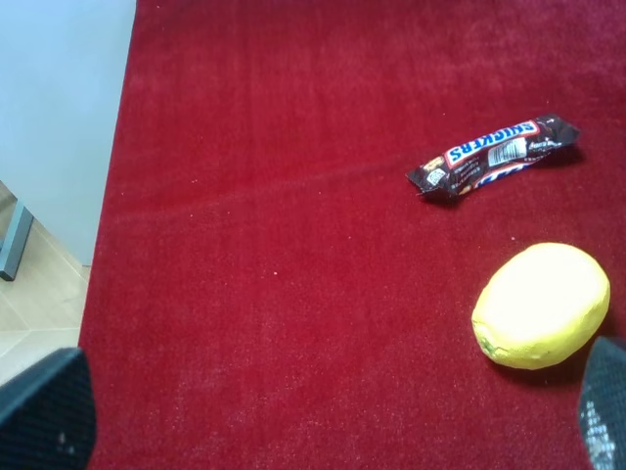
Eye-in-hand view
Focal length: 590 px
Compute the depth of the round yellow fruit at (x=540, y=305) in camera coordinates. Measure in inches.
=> 12.4 in
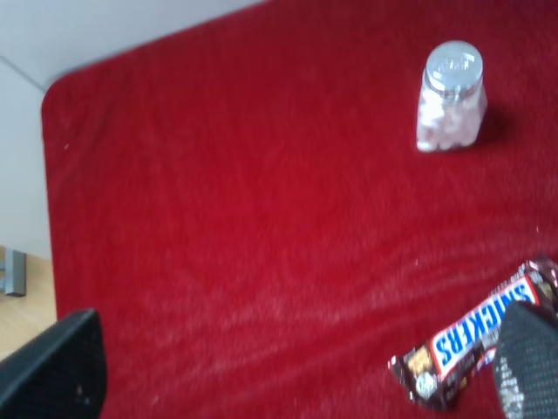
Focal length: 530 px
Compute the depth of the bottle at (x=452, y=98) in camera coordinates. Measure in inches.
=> 12.2 in
